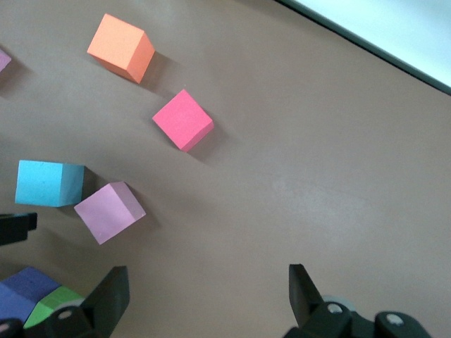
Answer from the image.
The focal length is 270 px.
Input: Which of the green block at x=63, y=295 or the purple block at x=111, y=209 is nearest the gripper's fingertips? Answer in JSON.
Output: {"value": "purple block"}
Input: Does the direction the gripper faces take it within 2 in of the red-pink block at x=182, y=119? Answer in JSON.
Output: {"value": false}
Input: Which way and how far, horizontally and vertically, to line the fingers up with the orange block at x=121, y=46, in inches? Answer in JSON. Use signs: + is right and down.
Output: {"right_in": -5.2, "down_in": -8.0}
